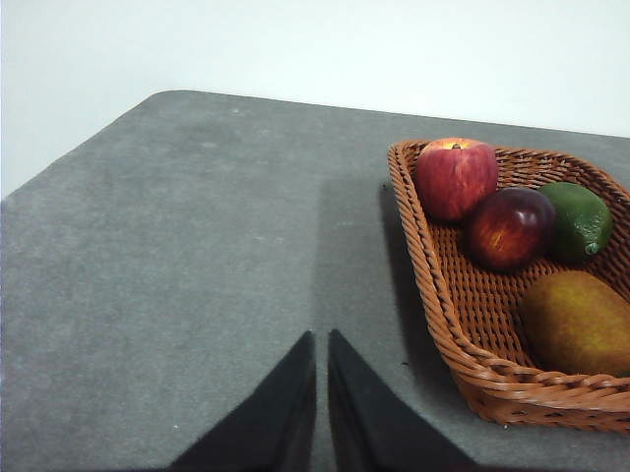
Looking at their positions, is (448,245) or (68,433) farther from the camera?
(448,245)

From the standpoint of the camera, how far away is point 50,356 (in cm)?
25.7

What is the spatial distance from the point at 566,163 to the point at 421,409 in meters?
0.303

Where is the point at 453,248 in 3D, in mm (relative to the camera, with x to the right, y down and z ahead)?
(109, 10, 372)

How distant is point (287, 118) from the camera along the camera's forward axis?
65.0 centimetres

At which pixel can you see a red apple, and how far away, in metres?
(455, 177), 0.363 metres

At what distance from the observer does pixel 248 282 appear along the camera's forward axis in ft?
1.076

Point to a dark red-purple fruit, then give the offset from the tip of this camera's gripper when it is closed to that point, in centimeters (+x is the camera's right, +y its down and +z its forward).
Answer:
(511, 229), offset (13.3, -3.5, 19.5)

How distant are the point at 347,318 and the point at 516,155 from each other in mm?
251

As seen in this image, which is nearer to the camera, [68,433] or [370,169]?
[68,433]

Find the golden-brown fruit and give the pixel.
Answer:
(576, 323)

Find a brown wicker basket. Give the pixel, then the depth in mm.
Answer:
(443,315), 224 mm

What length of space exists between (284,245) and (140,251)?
4.45 inches

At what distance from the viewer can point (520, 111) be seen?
71.1 centimetres

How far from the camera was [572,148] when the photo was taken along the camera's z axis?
64.8 cm

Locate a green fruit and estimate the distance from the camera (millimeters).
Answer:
(576, 221), 339 millimeters

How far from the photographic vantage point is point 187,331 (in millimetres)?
282

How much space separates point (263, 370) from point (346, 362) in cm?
17.3

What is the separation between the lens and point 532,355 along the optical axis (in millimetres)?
279

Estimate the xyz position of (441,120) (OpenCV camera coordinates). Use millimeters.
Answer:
(187, -183, 705)

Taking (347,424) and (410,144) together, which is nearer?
(347,424)

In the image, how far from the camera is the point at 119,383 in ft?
0.807
